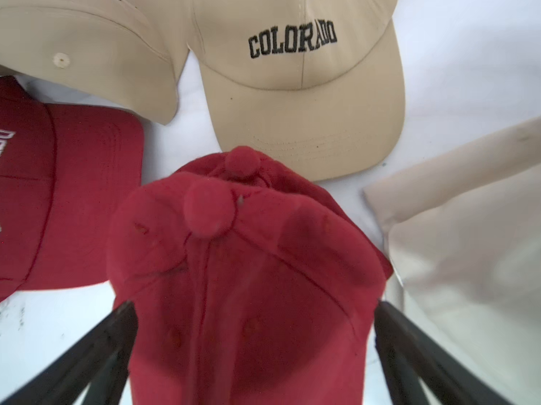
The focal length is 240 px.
Comparing the collapsed tan cap seen at column 292, row 41 and the red cap seen at column 27, row 172, the object at the smaller distance from the gripper's fingertips is the collapsed tan cap.
With respect to the brim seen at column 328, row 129, the fingertips show up on the left side of the frame.
Considering only the image's vertical axis, the way the collapsed tan cap seen at column 292, row 41 lies from the brim is up.
